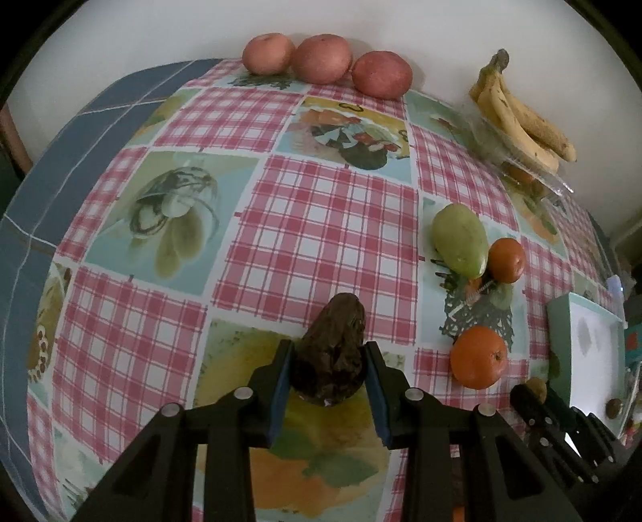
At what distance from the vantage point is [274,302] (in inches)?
5.37

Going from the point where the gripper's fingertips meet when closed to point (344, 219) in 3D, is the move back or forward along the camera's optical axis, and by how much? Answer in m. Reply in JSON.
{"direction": "forward", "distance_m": 0.033}

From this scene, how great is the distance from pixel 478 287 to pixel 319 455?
0.162 m

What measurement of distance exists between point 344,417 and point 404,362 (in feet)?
0.157

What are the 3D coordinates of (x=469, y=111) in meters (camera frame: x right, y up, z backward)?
(0.184, 0.218, -0.218)

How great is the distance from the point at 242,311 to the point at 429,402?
4.12 inches

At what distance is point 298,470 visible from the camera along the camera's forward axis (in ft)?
0.342

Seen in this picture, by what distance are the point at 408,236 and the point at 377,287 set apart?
4.9cm

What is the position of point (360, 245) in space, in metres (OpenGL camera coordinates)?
(0.023, 0.023, -0.159)

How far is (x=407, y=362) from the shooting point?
137 mm

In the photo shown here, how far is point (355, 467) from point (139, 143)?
323mm

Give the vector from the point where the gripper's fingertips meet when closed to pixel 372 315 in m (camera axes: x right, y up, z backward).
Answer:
(0.028, 0.015, -0.013)

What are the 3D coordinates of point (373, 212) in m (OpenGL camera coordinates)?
(0.035, 0.050, -0.171)

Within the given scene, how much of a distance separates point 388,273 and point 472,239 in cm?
6.1

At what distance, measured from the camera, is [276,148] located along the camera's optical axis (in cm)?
17.8

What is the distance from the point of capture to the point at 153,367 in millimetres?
110

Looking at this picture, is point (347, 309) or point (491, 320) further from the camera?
point (491, 320)

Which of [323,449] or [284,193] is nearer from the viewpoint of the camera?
[323,449]

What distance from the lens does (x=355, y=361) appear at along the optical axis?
0.320ft

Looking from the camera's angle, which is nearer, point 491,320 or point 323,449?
point 323,449

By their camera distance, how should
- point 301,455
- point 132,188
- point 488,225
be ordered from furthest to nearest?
1. point 488,225
2. point 132,188
3. point 301,455

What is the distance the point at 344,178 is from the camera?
0.581 feet

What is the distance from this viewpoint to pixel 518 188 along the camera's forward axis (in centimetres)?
23.3

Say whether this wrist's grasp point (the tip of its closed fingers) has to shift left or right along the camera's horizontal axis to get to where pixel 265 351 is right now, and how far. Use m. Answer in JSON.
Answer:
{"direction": "left", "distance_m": 0.032}

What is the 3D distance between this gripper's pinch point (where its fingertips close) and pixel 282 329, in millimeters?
25

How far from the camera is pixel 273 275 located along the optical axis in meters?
0.142

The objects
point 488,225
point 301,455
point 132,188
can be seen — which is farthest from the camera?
point 488,225
